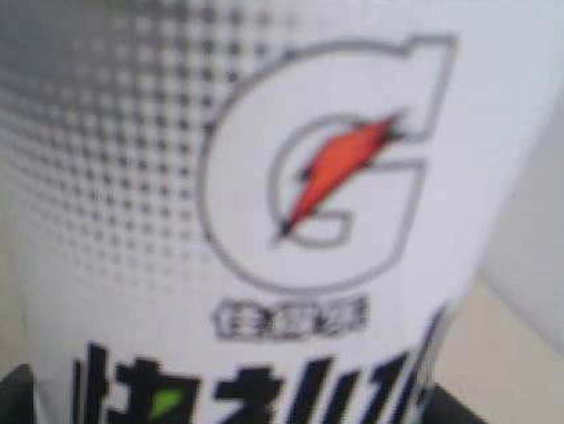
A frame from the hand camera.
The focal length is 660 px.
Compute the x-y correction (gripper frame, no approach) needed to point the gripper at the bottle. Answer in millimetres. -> 2 to the right, then 61 up
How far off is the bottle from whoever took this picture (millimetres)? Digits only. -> 55
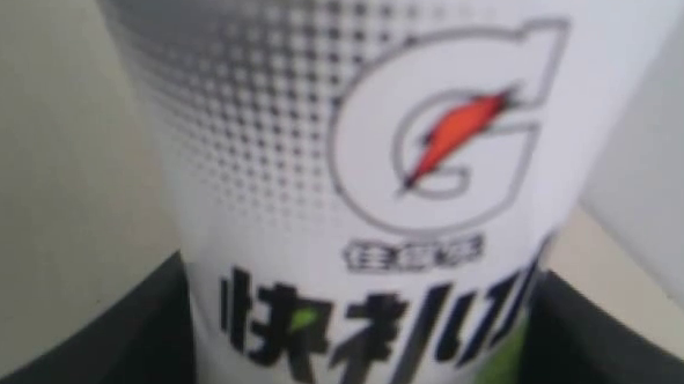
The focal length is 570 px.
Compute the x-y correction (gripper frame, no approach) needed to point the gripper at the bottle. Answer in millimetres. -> 2 to the right, then 60 up
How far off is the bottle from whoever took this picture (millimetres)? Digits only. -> 55
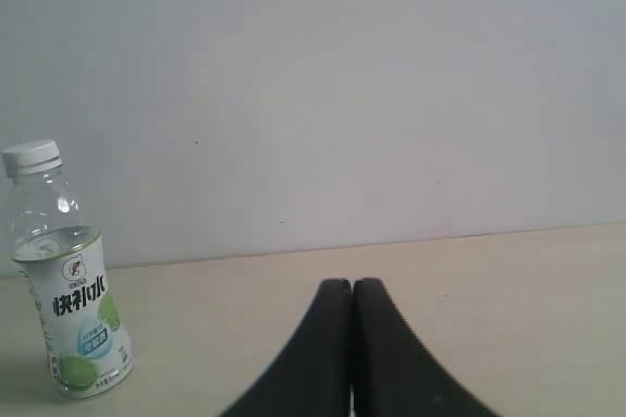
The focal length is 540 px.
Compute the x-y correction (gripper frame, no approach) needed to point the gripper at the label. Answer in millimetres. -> 221 to the left, then 227 down
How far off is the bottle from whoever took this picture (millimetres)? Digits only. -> 439
